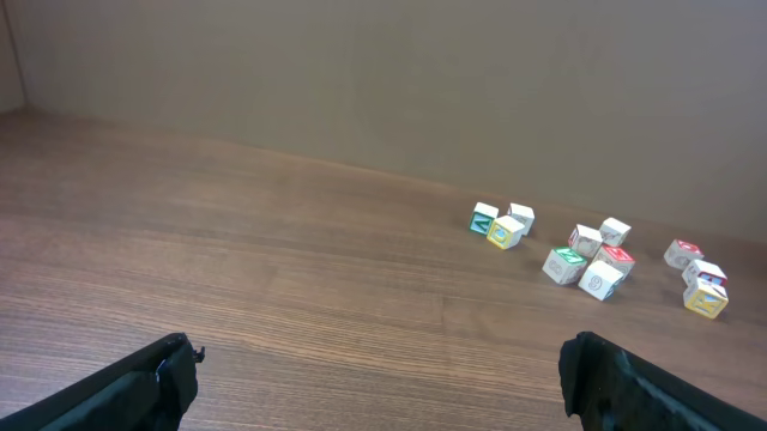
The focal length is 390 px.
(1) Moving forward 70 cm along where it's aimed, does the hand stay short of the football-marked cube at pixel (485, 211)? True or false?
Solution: False
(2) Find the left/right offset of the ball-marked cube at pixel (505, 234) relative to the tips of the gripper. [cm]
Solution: 15.0 to the right
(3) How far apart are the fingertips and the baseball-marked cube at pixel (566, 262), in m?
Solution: 0.400
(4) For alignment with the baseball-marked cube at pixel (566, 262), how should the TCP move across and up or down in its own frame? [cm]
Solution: 20.5 to the right, 16.7 down
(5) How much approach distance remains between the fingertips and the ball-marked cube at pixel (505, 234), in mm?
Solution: 357
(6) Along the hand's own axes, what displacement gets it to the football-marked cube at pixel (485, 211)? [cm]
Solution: 13.1 to the right, 14.4 down, 38.7 forward
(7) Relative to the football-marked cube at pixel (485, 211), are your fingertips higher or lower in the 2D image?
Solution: Lower
